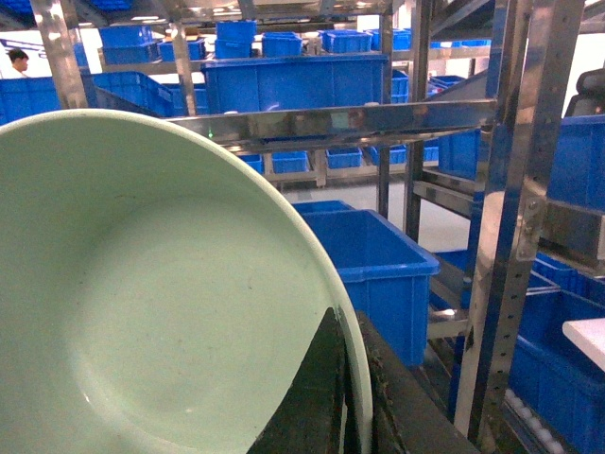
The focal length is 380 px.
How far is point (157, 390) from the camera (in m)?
0.12
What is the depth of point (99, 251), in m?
0.12
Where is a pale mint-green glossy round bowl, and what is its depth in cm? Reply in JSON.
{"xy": [168, 288], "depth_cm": 12.1}
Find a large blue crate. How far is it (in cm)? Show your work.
Position in the image: (326, 80)
Edges: (207, 87), (381, 78)
Size in the image = √((381 - 207)² + (87 - 78)²) = 174 px
Actual size ≈ 45.4 cm
Distance from the camera = focal length · actual size / size in the image = 380 · 45.4 / 174 = 99.1 cm
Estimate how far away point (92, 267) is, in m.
0.13
